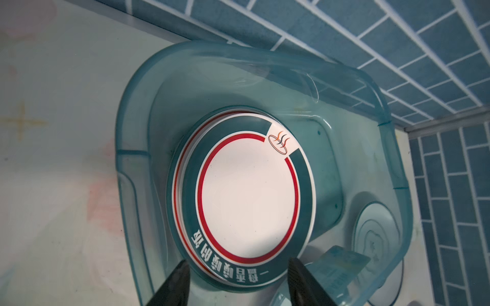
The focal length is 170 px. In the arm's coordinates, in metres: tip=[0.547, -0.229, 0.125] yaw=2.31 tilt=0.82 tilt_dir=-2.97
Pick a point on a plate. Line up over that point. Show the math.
Plate: at (242, 202)
Going straight down, the gripper lands at: (198, 236)
Error right in the picture: about 0.054 m
Error up in the picture: about 0.028 m
Picture right, in the arm's axes = (cos(yaw), sin(yaw)) = (cos(2.31), sin(2.31)) = (-0.674, 0.739)
Picture up, in the arm's axes = (-sin(yaw), cos(yaw)) = (-0.739, -0.674)
Move = error right * picture right + error up * picture up = 0.054 * (-0.674, 0.739) + 0.028 * (-0.739, -0.674) = (-0.057, 0.021) m
Target = tip + move = (0.547, -0.229) + (-0.057, 0.021) = (0.490, -0.208) m
Distance to move = sqrt((-0.057)^2 + 0.021^2) = 0.061 m
Lined up before the move (within 0.02 m)? 0.061 >= 0.02, so no
